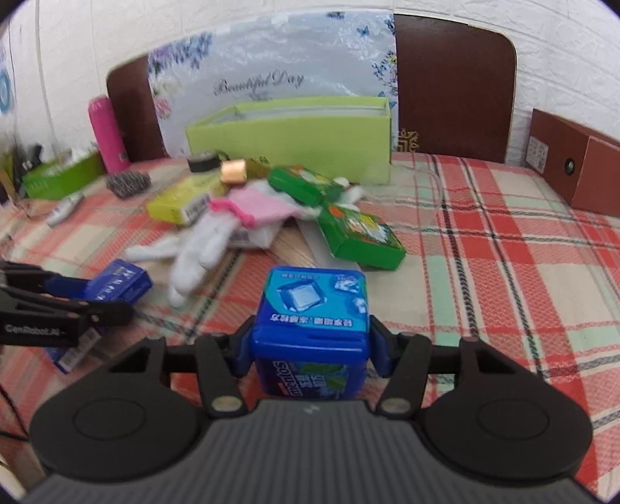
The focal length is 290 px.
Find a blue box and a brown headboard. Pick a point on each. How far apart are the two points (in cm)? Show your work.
Blue box: pixel (310, 347), depth ~ 10.3 cm
Brown headboard: pixel (457, 70), depth ~ 35.5 cm
Offset across the image ~ 40.5 cm
Depth offset = 35.5 - 10.3 = 25.2 cm
Distance = sqrt(offset across the image**2 + depth offset**2) = sqrt(40.5**2 + 25.2**2) = 47.7 cm
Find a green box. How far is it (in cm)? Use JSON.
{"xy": [330, 135], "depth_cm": 32.3}
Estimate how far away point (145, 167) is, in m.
0.533
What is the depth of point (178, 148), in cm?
55.5
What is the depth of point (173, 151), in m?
0.561
